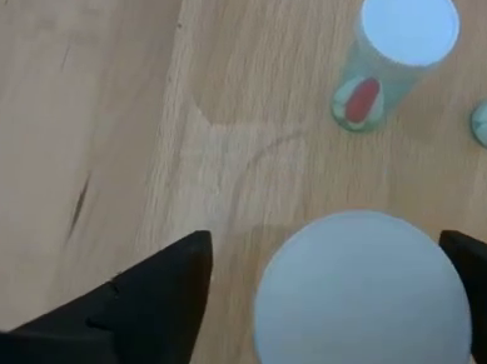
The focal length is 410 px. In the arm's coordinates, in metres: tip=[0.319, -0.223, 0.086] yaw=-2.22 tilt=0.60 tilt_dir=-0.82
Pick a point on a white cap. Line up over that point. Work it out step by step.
White cap: at (363, 317)
Going straight down, the gripper lands at: (322, 253)
Offset right in the image ≈ 0.001 m
Offset up in the image ≈ -0.014 m
Image right, in the arm's axes = (cos(yaw), sin(yaw)) = (cos(-2.22), sin(-2.22)) = (-0.605, -0.797)
Image up, in the arm's axes = (-sin(yaw), cos(yaw)) = (0.797, -0.605)
Move = offset right × image right + offset up × image up = 0.001 × (-0.605, -0.797) + (-0.014) × (0.797, -0.605) = (-0.012, 0.008) m
Target = tip + move = (0.319, -0.223) + (-0.012, 0.008) = (0.307, -0.215) m
Distance to move = √((-0.012)² + 0.008²) = 0.014 m
Lined up to begin with (within 0.02 m)? 0.014 < 0.02, so yes
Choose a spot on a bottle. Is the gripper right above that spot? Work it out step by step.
Bottle: at (408, 20)
Going straight down, the gripper lands at: (322, 253)
Offset right in the image ≈ 0.021 m
Offset up in the image ≈ 0.059 m
Image right, in the arm's axes = (cos(yaw), sin(yaw)) = (cos(-2.22), sin(-2.22)) = (-0.605, -0.797)
Image up, in the arm's axes = (-sin(yaw), cos(yaw)) = (0.797, -0.605)
Move = offset right × image right + offset up × image up = 0.021 × (-0.605, -0.797) + 0.059 × (0.797, -0.605) = (0.034, -0.052) m
Target = tip + move = (0.319, -0.223) + (0.034, -0.052) = (0.353, -0.275) m
Distance to move = √(0.034² + (-0.052)²) = 0.062 m
Lined up (within 0.02 m)? 0.062 ≥ 0.02, so no
